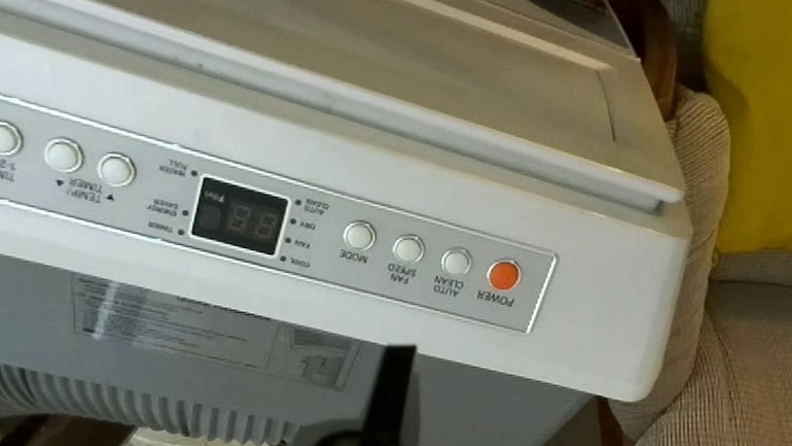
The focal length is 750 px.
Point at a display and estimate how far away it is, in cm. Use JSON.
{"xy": [240, 219], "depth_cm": 36.6}
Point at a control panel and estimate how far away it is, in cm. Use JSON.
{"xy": [134, 212], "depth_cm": 35.7}
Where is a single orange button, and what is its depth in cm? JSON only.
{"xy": [504, 276], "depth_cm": 39.8}
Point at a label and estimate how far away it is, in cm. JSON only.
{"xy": [217, 330], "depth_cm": 42.3}
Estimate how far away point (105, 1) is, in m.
0.334
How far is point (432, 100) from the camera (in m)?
0.378
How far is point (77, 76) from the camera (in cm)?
33.3
